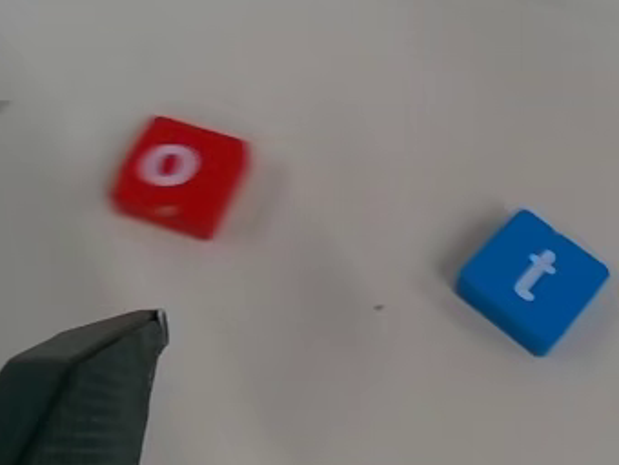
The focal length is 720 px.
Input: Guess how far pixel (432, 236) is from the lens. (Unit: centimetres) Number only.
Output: 20.9
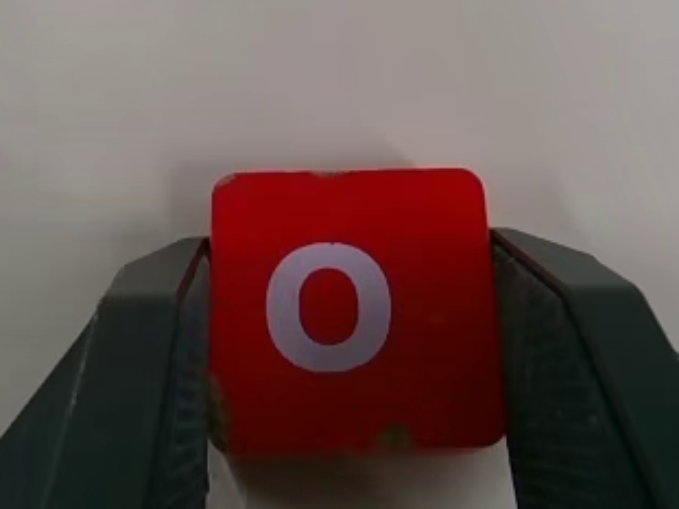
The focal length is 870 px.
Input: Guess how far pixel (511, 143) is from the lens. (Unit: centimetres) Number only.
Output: 11.5
